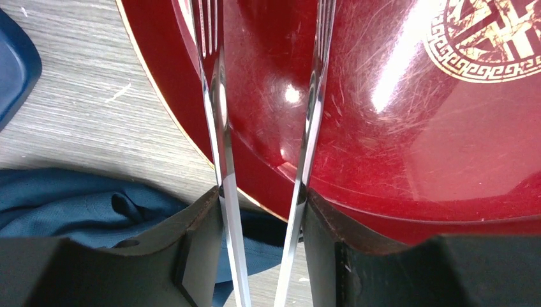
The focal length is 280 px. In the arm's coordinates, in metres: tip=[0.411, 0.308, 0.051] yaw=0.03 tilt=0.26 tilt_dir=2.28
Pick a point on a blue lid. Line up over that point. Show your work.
Blue lid: at (19, 55)
Going straight down, the gripper lands at: (270, 154)
Error right in the image: about -0.135 m
Error up in the image: about 0.058 m
Image right, in the arm's axes = (cos(yaw), sin(yaw)) = (cos(0.03), sin(0.03)) = (1.000, 0.030)
Image up, in the arm's axes = (-sin(yaw), cos(yaw)) = (-0.030, 1.000)
Move = error right * image right + error up * image up = -0.135 * (1.000, 0.030) + 0.058 * (-0.030, 1.000) = (-0.137, 0.054) m
New position = tip + move = (0.411, 0.308) + (-0.137, 0.054) = (0.274, 0.362) m
Distance to move = sqrt((-0.137)^2 + 0.054^2) = 0.147 m
Lined up to begin with (within 0.02 m)? 0.147 >= 0.02, so no
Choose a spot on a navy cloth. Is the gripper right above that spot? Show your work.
Navy cloth: at (94, 209)
Going straight down, the gripper lands at: (270, 154)
Error right in the image: about -0.128 m
Error up in the image: about -0.048 m
Image right, in the arm's axes = (cos(yaw), sin(yaw)) = (cos(0.03), sin(0.03)) = (1.000, 0.030)
Image up, in the arm's axes = (-sin(yaw), cos(yaw)) = (-0.030, 1.000)
Move = error right * image right + error up * image up = -0.128 * (1.000, 0.030) + (-0.048) * (-0.030, 1.000) = (-0.127, -0.052) m
New position = tip + move = (0.411, 0.308) + (-0.127, -0.052) = (0.284, 0.256) m
Distance to move = sqrt((-0.127)^2 + (-0.052)^2) = 0.137 m
Lined up (within 0.02 m)? 0.137 >= 0.02, so no
